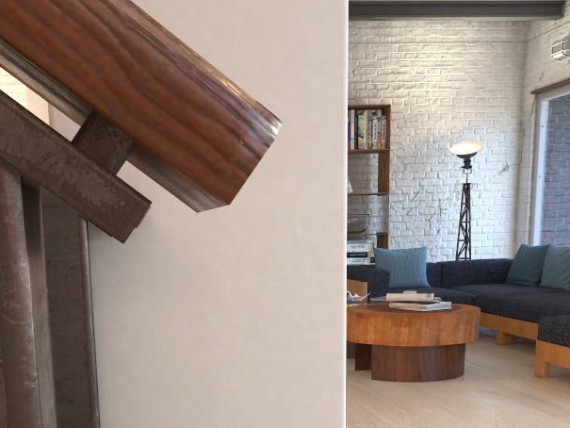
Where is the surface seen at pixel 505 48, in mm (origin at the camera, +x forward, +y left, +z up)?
(9527, -2272, 1639)

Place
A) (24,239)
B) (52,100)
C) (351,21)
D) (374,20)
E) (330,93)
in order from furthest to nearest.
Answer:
(351,21), (374,20), (330,93), (52,100), (24,239)

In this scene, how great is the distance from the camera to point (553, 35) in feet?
29.6

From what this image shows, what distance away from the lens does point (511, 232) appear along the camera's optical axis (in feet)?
31.3

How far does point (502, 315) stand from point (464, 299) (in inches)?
19.8

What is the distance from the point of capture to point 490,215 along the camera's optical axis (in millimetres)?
9483

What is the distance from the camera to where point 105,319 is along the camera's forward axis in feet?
4.11

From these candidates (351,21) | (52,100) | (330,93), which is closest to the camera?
(52,100)

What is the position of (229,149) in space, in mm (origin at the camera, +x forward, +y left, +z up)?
(289, 19, 21)

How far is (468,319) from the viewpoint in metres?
5.43

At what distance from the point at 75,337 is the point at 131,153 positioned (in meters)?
0.86

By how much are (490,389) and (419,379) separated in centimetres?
48

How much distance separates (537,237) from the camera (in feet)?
30.3

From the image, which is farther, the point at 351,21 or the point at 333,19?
the point at 351,21

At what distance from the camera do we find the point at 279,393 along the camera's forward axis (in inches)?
51.4

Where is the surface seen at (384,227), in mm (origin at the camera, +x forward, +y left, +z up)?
(8900, -1032, -158)

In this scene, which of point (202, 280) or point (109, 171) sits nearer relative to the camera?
point (109, 171)

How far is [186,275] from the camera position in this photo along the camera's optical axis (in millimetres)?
1280

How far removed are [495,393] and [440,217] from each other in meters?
4.51

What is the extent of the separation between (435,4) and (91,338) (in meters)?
7.91

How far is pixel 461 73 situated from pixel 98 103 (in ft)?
31.0

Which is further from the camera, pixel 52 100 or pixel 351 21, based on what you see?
pixel 351 21

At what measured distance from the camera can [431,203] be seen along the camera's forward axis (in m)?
9.35
